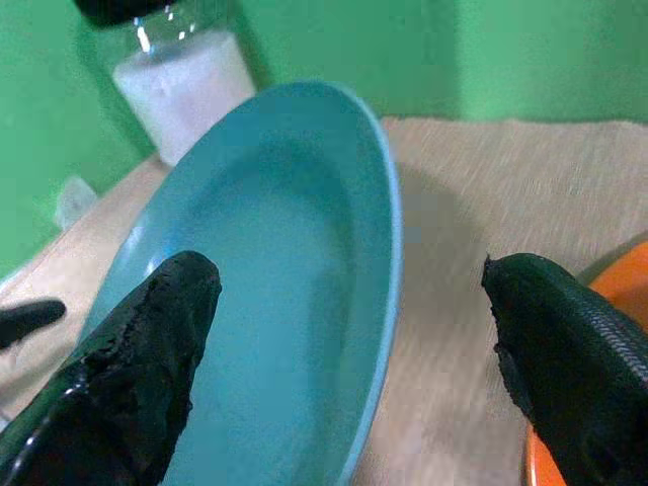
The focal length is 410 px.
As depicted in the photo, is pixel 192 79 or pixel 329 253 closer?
pixel 329 253

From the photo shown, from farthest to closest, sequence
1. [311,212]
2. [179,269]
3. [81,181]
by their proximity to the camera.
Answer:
[81,181] > [311,212] > [179,269]

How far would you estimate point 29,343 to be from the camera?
27.2 centimetres

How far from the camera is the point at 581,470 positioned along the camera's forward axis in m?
0.07

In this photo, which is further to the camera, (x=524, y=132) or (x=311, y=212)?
(x=524, y=132)

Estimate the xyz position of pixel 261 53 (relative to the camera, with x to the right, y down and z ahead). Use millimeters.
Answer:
(-53, -161, 355)

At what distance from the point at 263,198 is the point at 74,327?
0.17 meters

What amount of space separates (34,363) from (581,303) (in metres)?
0.30

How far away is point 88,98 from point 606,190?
394mm

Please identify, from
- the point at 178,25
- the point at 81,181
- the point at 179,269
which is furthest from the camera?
the point at 81,181

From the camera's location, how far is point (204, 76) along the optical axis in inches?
12.33

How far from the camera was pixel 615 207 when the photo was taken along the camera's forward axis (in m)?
0.22

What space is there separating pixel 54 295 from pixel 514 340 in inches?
12.82

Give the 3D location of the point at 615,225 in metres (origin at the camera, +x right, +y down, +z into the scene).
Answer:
(0.153, -0.007, 0.214)

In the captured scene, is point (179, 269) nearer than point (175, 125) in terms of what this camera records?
Yes

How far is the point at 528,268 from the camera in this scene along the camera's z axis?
3.29 inches

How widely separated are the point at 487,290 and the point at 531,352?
0.02 metres

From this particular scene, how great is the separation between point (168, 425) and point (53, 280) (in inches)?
12.17

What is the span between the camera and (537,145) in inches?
10.78

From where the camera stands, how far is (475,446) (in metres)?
0.16

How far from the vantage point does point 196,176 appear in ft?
0.79

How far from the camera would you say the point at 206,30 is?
30.8 centimetres

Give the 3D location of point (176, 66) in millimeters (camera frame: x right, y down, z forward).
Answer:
(-108, -128, 303)
